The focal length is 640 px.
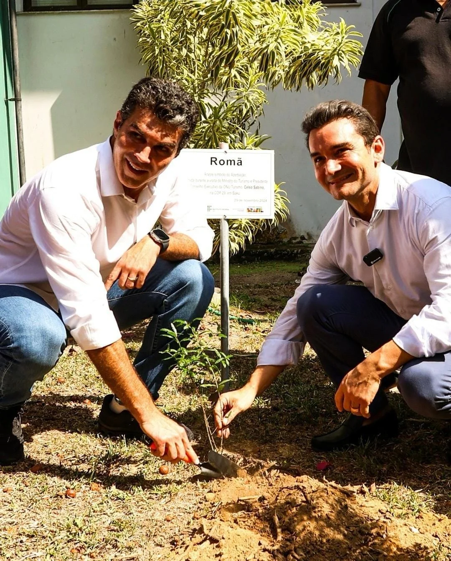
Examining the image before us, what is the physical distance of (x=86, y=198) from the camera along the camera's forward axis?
288 cm

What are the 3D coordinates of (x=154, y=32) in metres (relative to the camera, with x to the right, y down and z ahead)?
(-0.71, -2.48, 6.41)

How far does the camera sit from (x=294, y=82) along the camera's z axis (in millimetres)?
6367

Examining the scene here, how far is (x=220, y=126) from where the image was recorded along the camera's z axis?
595 centimetres

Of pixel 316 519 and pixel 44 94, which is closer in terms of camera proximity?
pixel 316 519

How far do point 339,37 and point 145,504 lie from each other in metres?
4.71

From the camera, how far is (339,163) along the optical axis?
2.83 metres

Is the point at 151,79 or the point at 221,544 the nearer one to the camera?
the point at 221,544

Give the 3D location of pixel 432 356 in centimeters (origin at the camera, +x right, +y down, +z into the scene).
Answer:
(90, 33, 280)

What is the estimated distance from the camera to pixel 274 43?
5594mm

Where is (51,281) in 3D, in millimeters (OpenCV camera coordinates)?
(-738, 4, 2725)

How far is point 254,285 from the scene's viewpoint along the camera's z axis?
692 centimetres

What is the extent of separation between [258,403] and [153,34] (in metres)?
4.19

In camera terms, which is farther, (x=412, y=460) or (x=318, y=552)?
(x=412, y=460)

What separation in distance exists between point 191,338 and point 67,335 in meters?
0.65

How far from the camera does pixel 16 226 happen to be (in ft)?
9.98

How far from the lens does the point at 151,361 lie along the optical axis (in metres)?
3.36

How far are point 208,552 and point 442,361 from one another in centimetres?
127

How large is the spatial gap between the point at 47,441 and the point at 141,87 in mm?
1908

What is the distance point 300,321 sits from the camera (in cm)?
325

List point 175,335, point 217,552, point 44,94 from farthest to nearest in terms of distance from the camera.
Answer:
point 44,94
point 175,335
point 217,552

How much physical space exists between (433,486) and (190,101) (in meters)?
2.08

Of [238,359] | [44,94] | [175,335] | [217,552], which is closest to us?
[217,552]
